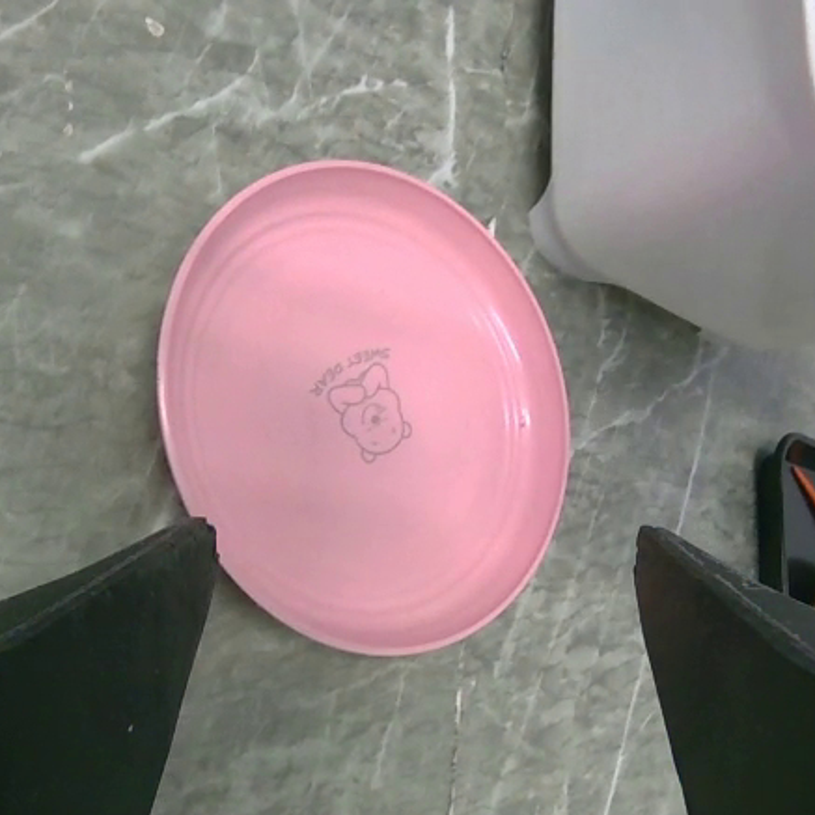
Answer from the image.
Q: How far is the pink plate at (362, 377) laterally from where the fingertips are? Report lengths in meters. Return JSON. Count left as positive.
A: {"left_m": 0.035}
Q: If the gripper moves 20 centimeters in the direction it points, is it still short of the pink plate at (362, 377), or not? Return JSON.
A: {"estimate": false}
